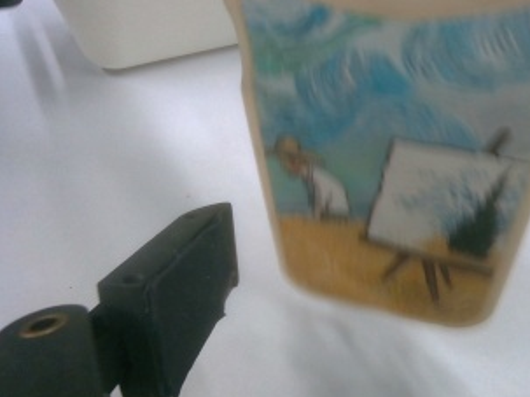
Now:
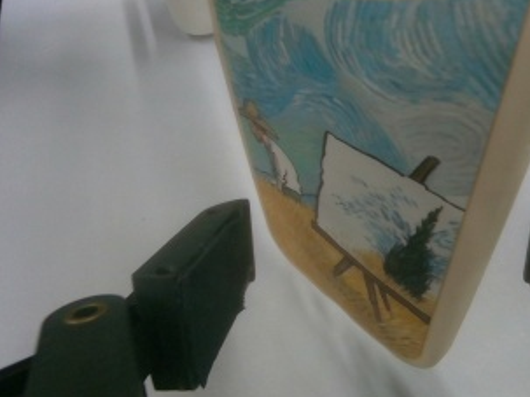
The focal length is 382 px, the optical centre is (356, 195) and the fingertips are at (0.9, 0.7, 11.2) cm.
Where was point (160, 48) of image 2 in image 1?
[69, 83]
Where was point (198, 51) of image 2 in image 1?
[118, 87]
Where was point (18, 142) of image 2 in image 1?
out of view
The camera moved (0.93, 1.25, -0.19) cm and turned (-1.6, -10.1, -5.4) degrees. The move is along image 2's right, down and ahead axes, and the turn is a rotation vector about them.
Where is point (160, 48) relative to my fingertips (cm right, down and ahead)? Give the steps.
In image 1: (69, 83)
Lens distortion: small, but the shift is too small to rely on once the turn is undone
Depth by eye ≈ 27.9 cm
Right of the camera ≈ -14.5 cm
Down from the camera ≈ -10.9 cm
From the fingertips = (right, down, depth) - fingertips = (-14.5, -10.9, 27.9) - (0.9, 0.7, 11.2) = (-15.4, -11.6, 16.7) cm
Would the fingertips close on that exact spot? no
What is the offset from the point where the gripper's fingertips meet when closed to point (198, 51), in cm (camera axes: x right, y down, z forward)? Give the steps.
In image 1: (118, 87)
Lens distortion: small
Without the rotation = (118, 87) rotated by (1.6, 10.1, 5.4) degrees = (212, 68)
Shift in y = 68 - 51 = 17 px
Pixels from centre = 68 - 195 = -127 px
Depth = (focal length × move down - pixels from centre × move ahead) / shift = (382 × 1.25 - (-127) × (-0.19)) / 17 = (477.5 - 24.13) / 17 = 453.37 / 17 = 26.7 cm
Right of the camera = (x - centre x) × depth / focal length = (198 - 356) × 26.7 / 382 = -11.0 cm
Down from the camera = (y - centre y) × depth / focal length = (51 - 195) × 26.7 / 382 = -10.1 cm
From the fingertips = (right, down, depth) - fingertips = (-11.0, -10.1, 26.7) - (0.9, 0.7, 11.2) = (-11.9, -10.8, 15.5) cm
Would the fingertips close on that exact spot? no
